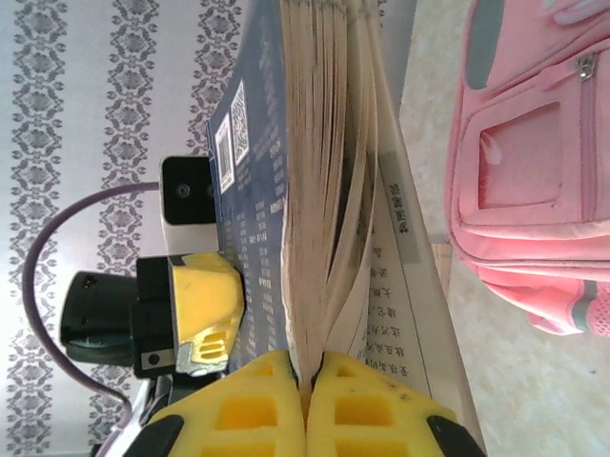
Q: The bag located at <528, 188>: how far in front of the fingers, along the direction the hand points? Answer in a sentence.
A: I'd say 17.0 centimeters.
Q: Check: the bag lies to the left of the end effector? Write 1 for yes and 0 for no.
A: 0
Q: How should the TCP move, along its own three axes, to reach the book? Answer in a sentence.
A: It's 0.3 centimeters right, 3.5 centimeters up and 0.9 centimeters forward.
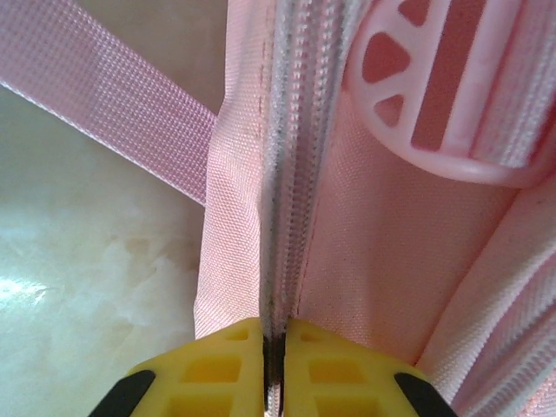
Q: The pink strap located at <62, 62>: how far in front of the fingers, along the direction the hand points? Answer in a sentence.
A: I'd say 2.1 centimeters.
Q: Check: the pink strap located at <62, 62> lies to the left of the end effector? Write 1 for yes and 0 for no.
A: 1
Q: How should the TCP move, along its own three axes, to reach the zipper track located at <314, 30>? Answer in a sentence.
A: It's 0.6 centimeters right, 7.4 centimeters up and 0.6 centimeters back.
